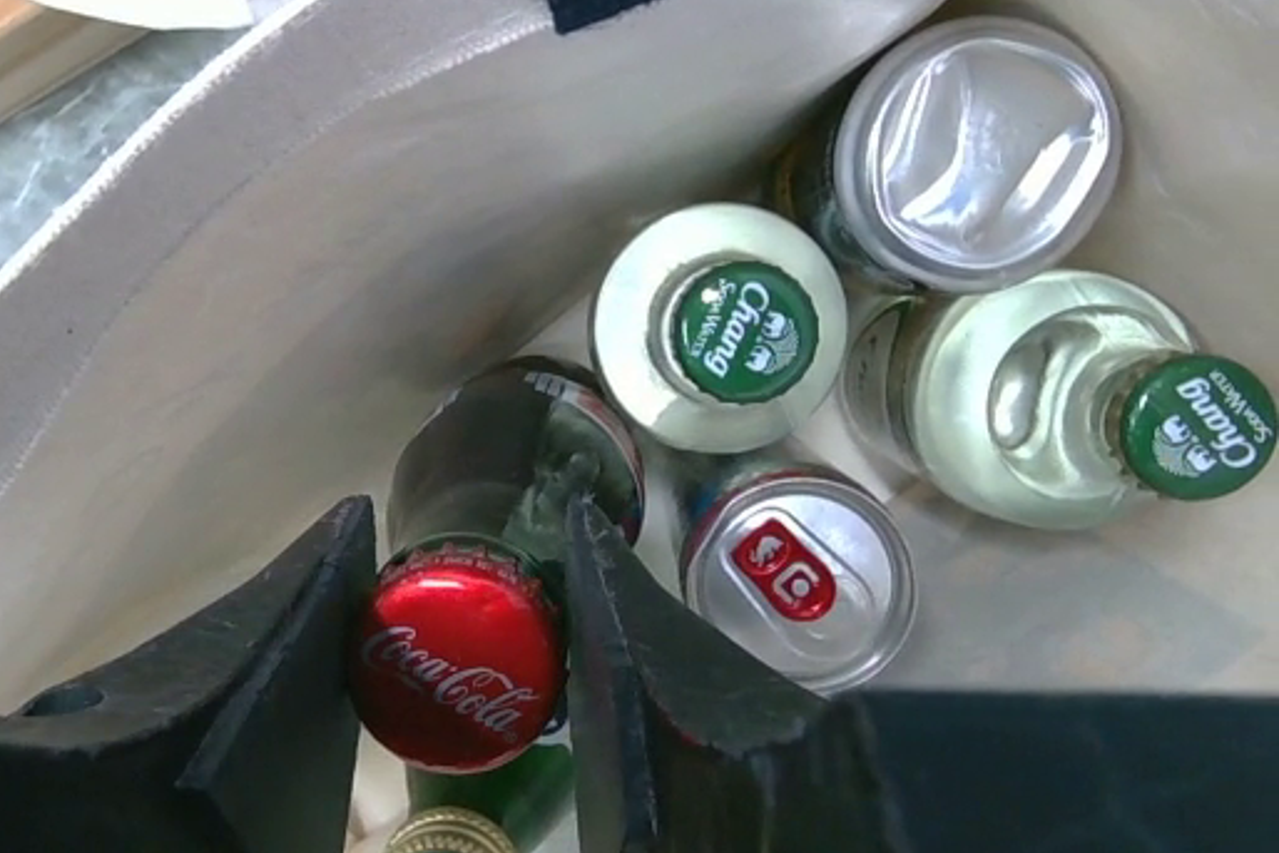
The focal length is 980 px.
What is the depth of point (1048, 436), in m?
0.212
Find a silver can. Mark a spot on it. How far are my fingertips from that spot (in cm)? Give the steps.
Where the fingertips would meet: at (467, 519), depth ≈ 14.9 cm
Silver can: at (961, 172), depth ≈ 19.3 cm
Forward = object depth − fingertip depth = 19.3 − 14.9 = 4.4 cm
Right of the fingertips ≈ 9.7 cm
Down from the fingertips ≈ -6.3 cm
Distance = √(forward² + right² + down²) = √(4.4² + 9.7² + (-6.3)²) = 12.4 cm
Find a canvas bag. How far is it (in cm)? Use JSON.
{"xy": [409, 167], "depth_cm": 15.4}
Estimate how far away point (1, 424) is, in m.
0.125
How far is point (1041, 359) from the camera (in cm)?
21.4
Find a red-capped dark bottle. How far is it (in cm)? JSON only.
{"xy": [459, 662], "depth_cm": 11.2}
